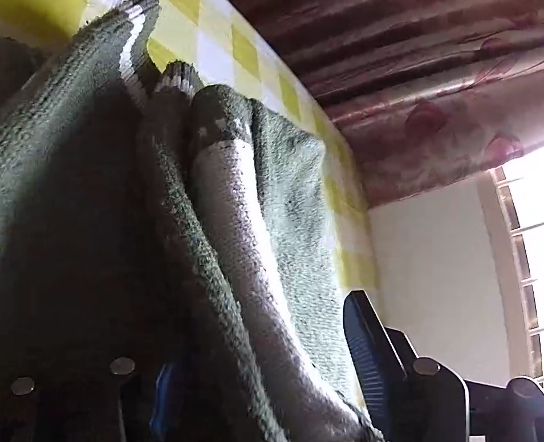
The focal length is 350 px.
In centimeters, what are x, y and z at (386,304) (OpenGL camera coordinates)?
(23.5, -17.3, -68.1)

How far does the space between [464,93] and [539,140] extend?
0.643 ft

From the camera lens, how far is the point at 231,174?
0.14m

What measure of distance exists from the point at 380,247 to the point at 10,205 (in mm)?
688

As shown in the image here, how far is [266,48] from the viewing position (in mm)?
412

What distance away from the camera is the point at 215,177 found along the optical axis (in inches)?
5.23

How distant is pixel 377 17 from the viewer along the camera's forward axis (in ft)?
2.26

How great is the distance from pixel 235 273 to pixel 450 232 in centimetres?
64.2

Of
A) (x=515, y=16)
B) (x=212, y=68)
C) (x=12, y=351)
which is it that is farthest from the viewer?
(x=515, y=16)

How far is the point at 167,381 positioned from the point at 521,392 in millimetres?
90

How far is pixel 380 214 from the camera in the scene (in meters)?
0.72

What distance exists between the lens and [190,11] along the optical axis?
266 mm

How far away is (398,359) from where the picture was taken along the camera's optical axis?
85 mm

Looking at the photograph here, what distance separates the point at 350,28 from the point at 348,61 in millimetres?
124

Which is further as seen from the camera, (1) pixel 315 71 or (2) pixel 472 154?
(1) pixel 315 71

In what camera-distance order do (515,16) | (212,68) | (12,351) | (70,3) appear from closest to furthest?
(12,351)
(70,3)
(212,68)
(515,16)

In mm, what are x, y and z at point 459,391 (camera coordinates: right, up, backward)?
(46, -43, -71)

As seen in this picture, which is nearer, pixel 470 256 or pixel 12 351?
pixel 12 351

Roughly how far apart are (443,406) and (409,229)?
26.17 inches

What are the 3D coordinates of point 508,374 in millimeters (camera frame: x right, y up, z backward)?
(467, -312, -532)

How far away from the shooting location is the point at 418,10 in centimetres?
64.0

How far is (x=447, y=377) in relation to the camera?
77 millimetres

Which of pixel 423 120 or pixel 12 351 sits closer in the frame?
pixel 12 351
